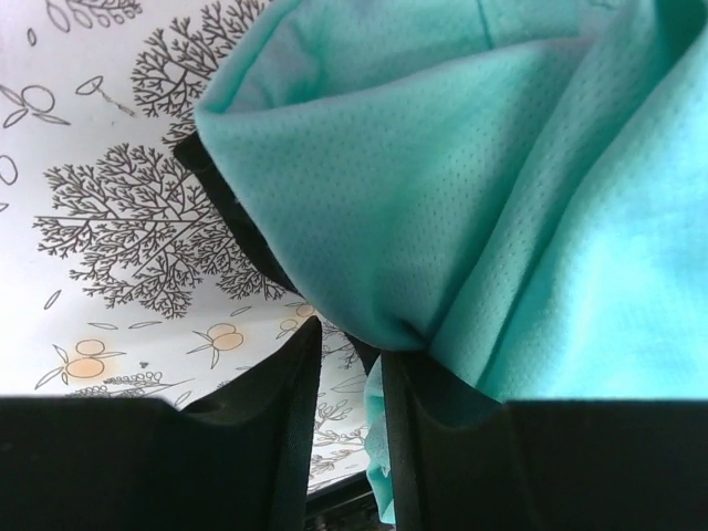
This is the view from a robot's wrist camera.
The spot at pixel (76, 246) — depth in millimetres? No need to be exact. Use a full sentence.
Answer:
By my estimate, the spot at pixel (76, 246) is 116 mm from the camera.
The spot at pixel (531, 160) — depth in millimetres? No need to be exact. Use a full sentence.
Answer:
By my estimate, the spot at pixel (531, 160) is 93 mm from the camera.
The spot at pixel (654, 24) — depth in millimetres? No need to be exact. Use a full sentence.
Answer:
By my estimate, the spot at pixel (654, 24) is 78 mm from the camera.
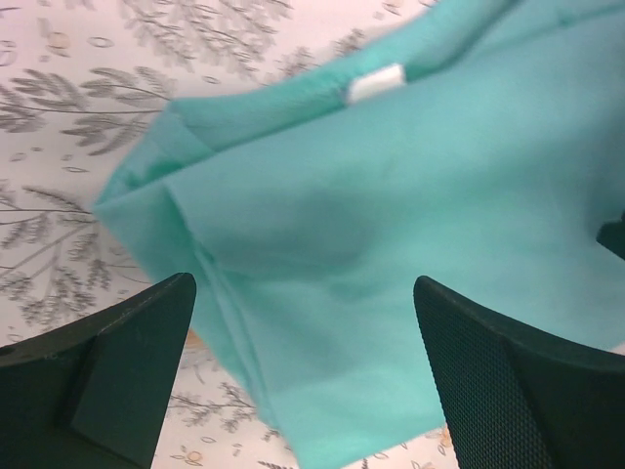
The spot at pixel (421, 33) — depth in millimetres? No need to be exact. Use a full sentence.
Answer:
By my estimate, the spot at pixel (421, 33) is 179 mm from the camera.
The spot at pixel (476, 114) — depth in millimetres? No need to be exact. Use a full sentence.
Answer:
By my estimate, the spot at pixel (476, 114) is 162 mm from the camera.
The spot at pixel (492, 258) — depth in millimetres? No need to be exact. Use a full sentence.
Answer:
By my estimate, the spot at pixel (492, 258) is 197 mm from the camera.
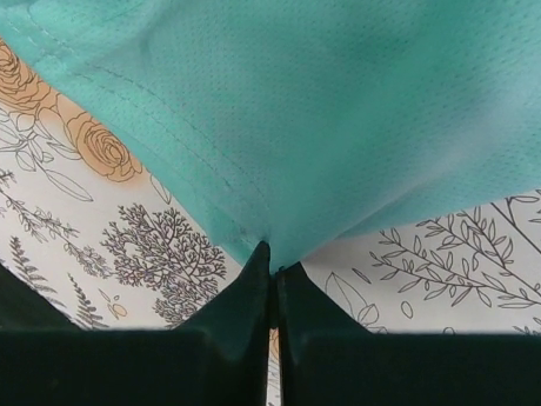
The spot at pixel (46, 66) — depth in millimetres? No need to be exact. Use a full sentence.
Answer:
By my estimate, the spot at pixel (46, 66) is 128 mm from the camera.
The spot at pixel (462, 219) — depth in millimetres? No need to be exact. Use a full sentence.
Answer:
By my estimate, the spot at pixel (462, 219) is 122 mm from the camera.
The spot at pixel (99, 132) — depth in millimetres? No need to be exact. Use a full sentence.
Answer:
By my estimate, the spot at pixel (99, 132) is 150 mm from the camera.
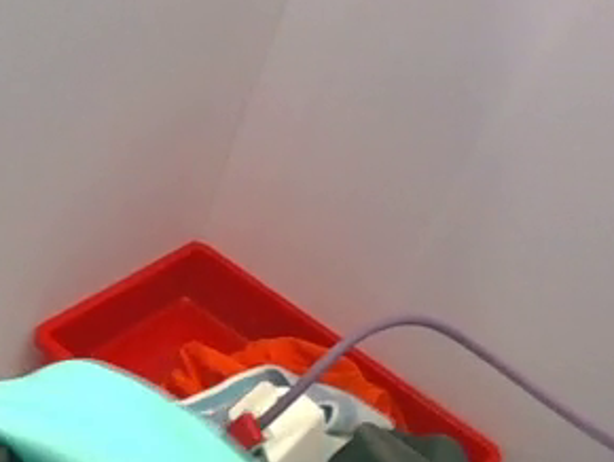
The spot at pixel (490, 204) — depth in millimetres? No need to be exact. Use a full sentence.
Answer:
By my estimate, the spot at pixel (490, 204) is 858 mm from the camera.
The spot at pixel (344, 242) — depth in millimetres? No need to be exact. Use a full sentence.
Answer:
By my estimate, the spot at pixel (344, 242) is 941 mm from the camera.
The spot at pixel (132, 41) — depth in millimetres? No need to be exact. Use a full sentence.
Answer:
By my estimate, the spot at pixel (132, 41) is 701 mm from the camera.
